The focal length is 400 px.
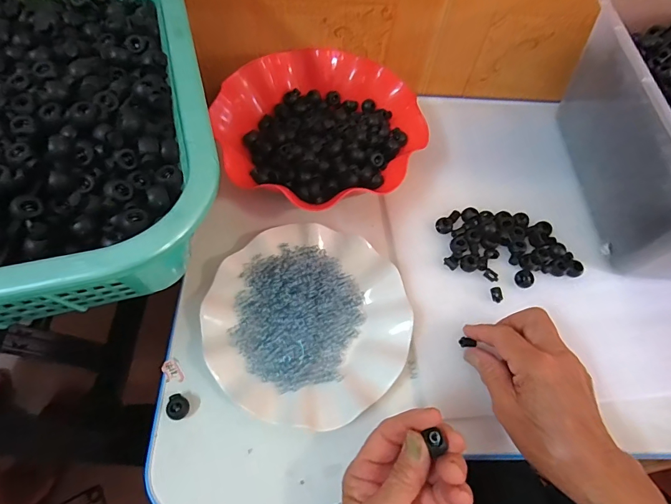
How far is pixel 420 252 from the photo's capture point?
41.3 cm

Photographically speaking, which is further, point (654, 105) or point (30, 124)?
point (654, 105)

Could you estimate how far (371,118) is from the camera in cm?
44.1

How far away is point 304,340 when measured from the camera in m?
0.35

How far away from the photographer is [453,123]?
1.681 feet

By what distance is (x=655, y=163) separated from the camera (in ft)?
1.15

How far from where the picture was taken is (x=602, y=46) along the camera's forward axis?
0.42 m

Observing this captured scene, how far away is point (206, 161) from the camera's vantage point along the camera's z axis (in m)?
0.21

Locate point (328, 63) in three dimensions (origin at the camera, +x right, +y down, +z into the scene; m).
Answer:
(-0.009, -0.229, 0.484)

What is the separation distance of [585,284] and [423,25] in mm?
342

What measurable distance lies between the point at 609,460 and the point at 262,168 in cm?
38.8

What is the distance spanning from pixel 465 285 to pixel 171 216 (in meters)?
0.29

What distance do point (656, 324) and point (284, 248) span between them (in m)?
0.38

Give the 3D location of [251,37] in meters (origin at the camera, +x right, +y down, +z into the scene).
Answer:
(-0.101, -0.257, 0.475)

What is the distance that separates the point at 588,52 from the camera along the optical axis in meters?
0.45

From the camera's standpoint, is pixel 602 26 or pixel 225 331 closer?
pixel 225 331

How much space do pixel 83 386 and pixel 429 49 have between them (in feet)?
1.85

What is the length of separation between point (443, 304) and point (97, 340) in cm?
39.6

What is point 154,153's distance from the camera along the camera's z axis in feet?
0.87

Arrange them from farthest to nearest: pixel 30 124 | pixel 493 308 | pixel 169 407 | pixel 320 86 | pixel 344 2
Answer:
pixel 320 86, pixel 344 2, pixel 493 308, pixel 169 407, pixel 30 124

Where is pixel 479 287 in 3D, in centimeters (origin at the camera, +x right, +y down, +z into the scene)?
(14.3, 3.6, 39.5)

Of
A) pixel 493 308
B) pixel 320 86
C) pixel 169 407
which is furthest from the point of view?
pixel 320 86

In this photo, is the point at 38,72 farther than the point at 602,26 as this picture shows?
No
